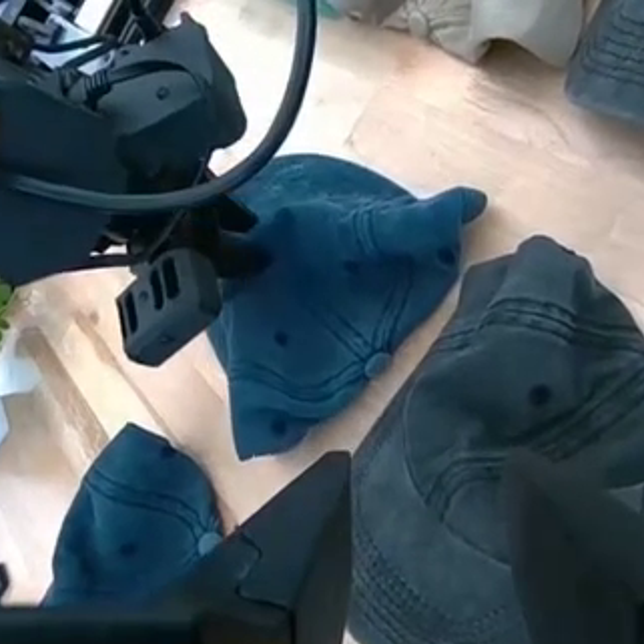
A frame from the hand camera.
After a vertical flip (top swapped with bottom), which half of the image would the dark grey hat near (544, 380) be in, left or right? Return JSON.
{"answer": "right"}
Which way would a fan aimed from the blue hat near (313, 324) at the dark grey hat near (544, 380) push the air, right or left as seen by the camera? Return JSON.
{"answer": "right"}
